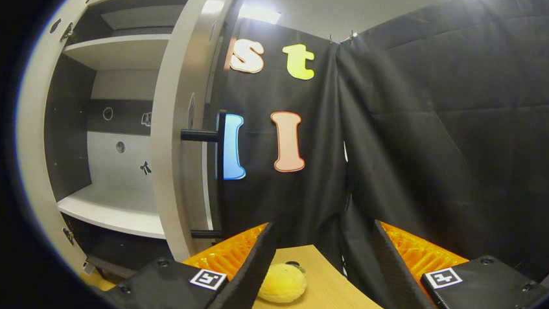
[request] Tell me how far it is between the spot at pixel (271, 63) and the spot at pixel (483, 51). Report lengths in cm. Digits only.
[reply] 96.2
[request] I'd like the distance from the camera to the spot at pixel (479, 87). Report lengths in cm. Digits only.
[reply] 36.3
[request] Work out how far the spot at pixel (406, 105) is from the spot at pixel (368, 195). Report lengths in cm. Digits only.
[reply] 46.3
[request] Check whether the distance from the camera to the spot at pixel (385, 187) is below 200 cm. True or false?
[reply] true
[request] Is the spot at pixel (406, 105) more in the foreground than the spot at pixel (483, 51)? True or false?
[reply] false
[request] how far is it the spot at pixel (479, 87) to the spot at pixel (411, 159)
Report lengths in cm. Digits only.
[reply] 38.9
